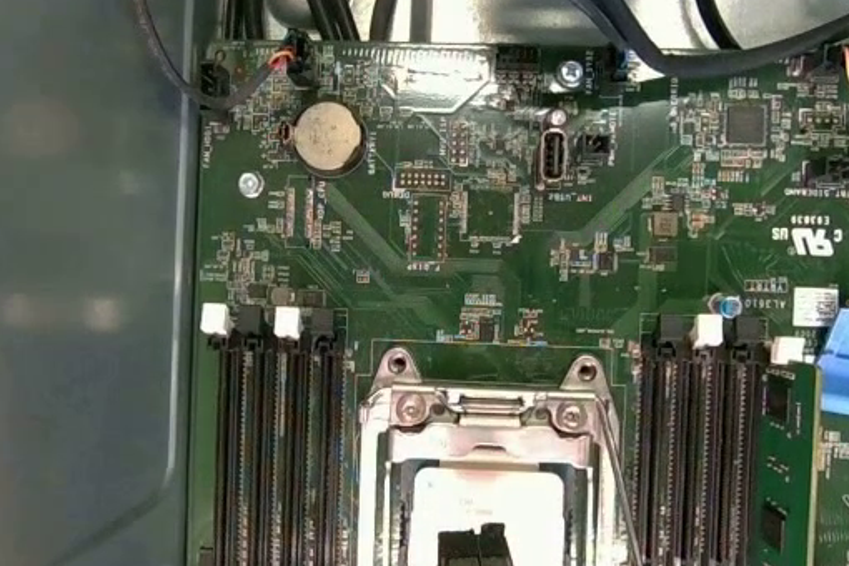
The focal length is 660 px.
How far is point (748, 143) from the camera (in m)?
0.19
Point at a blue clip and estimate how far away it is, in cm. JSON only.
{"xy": [846, 363], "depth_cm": 18.8}
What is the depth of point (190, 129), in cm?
19.5
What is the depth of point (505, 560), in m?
0.14
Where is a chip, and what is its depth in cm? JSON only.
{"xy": [480, 496], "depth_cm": 18.8}
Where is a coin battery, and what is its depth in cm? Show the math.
Pixel: (330, 137)
Edge pixels: (306, 107), (352, 168)
Size in the image = √((352 - 306)² + (168 - 107)²) = 76 px
True size ≈ 2.3 cm
Depth = focal length × true size / size in the image = 660 × 2.3 / 76 = 20.0 cm
